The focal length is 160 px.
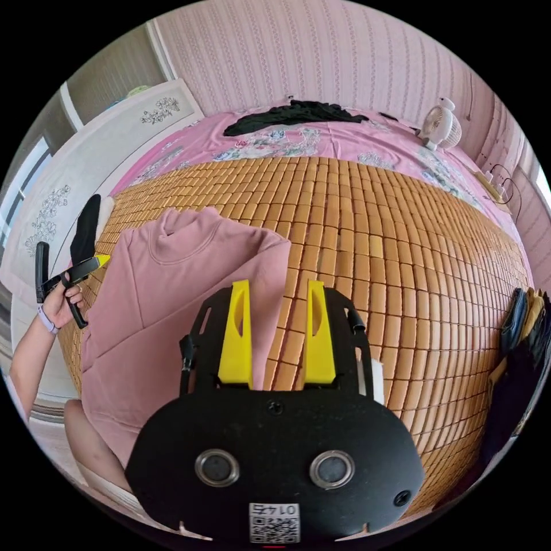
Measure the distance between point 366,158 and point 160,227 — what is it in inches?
23.84

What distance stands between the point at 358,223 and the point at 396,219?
9.5cm

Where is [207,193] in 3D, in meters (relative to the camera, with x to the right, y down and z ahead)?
(-0.187, -0.235, 0.376)

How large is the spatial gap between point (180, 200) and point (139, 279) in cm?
25.6

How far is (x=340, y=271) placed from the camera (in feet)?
0.782

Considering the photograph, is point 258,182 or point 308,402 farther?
point 258,182

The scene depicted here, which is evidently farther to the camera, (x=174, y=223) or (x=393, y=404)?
(x=174, y=223)

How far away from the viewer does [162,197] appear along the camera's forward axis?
419 millimetres

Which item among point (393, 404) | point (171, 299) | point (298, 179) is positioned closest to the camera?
point (393, 404)

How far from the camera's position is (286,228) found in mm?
284

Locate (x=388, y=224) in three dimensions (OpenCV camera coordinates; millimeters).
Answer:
(219, -108, 256)

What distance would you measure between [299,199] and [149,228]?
371 millimetres

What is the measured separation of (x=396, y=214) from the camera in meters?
0.264

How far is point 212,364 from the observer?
0.062 meters

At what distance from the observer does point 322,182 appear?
32.3cm

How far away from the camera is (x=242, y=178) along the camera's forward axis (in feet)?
1.250

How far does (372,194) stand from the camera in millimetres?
294

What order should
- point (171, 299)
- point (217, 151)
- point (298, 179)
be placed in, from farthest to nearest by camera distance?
point (217, 151) → point (298, 179) → point (171, 299)

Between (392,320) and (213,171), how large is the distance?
1.958 feet

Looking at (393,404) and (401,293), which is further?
(401,293)

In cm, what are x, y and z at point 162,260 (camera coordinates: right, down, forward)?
(-23.3, -4.0, 27.8)

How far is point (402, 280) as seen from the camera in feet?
0.701

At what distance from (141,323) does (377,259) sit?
1.449ft
